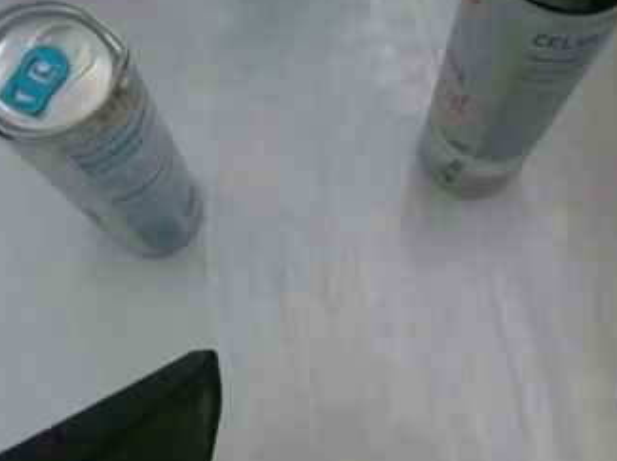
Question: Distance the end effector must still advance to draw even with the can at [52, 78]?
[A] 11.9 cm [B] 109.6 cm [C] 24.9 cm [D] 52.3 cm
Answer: A

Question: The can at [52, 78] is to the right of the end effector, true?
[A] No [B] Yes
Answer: A

